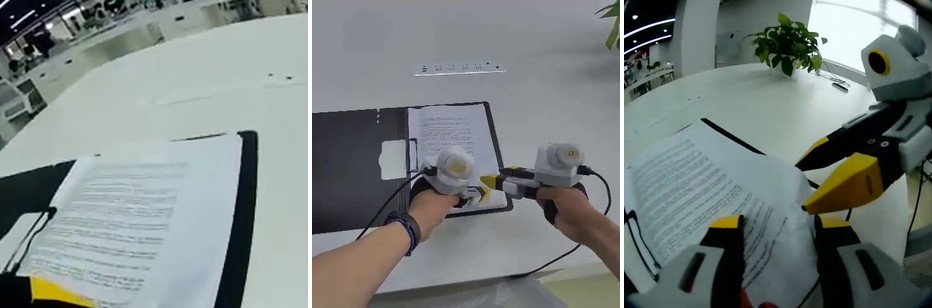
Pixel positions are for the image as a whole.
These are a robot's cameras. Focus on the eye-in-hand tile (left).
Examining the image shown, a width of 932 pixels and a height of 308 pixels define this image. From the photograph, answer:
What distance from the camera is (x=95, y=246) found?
223 millimetres

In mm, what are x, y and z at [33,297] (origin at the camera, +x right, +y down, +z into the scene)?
(-72, 87, 144)

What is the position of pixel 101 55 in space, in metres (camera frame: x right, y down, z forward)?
(-0.483, -1.041, 2.783)

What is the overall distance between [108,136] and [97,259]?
254 mm

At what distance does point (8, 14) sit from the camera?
184.41 inches

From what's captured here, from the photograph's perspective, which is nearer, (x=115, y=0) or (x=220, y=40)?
(x=220, y=40)

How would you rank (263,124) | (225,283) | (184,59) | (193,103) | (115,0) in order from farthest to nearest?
(115,0) > (184,59) > (193,103) > (263,124) > (225,283)

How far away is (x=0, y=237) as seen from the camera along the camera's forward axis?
31.4cm

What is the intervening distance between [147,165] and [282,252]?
0.169 meters

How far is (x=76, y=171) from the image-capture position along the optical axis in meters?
0.353

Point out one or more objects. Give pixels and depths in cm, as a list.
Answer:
- page (147, 229): 21.8 cm

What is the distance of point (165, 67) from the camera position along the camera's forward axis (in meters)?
0.660

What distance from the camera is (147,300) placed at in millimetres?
160

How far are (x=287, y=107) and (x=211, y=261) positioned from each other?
0.753 feet

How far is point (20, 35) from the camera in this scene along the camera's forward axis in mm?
4878

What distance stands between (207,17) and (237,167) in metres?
2.228

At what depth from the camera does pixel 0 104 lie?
121.63 inches

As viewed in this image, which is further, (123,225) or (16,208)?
(16,208)
